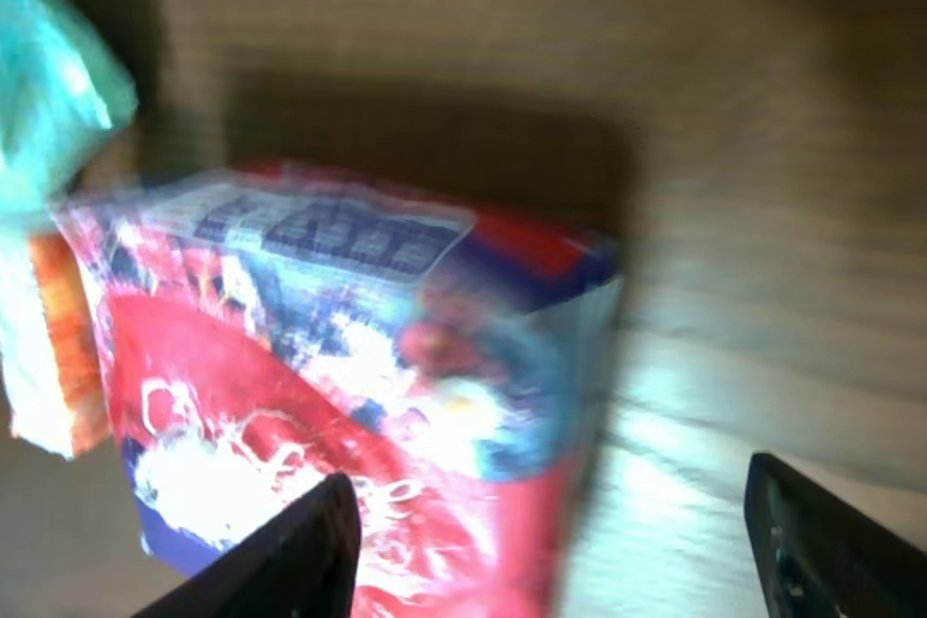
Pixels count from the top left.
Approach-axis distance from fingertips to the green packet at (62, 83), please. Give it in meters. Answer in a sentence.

The approach depth from the fingertips to the green packet at (62, 83) is about 0.090 m.

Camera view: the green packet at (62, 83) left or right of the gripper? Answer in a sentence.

Measured against the claw, the green packet at (62, 83) lies left.

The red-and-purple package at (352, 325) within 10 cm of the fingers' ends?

Yes

